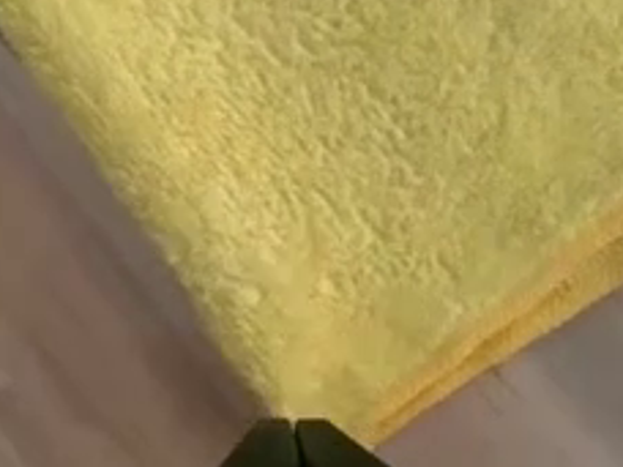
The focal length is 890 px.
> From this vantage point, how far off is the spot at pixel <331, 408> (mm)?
184mm
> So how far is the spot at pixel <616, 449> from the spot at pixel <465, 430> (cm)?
3.2cm
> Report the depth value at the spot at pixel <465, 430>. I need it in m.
0.201m
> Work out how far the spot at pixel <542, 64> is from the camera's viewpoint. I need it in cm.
19.5cm
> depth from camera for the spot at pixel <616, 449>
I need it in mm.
200mm
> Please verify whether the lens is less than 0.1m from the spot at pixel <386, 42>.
no
